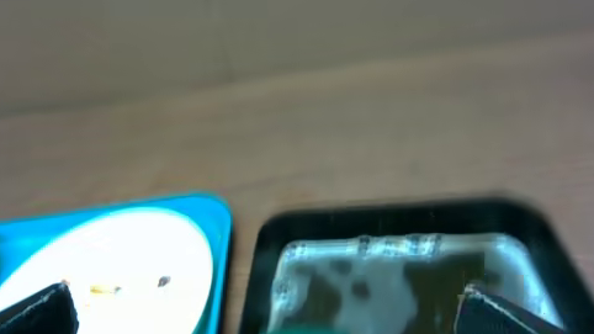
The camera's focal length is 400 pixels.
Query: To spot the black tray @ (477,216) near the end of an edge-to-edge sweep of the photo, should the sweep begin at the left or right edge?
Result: Left
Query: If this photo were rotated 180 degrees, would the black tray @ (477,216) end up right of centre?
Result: No
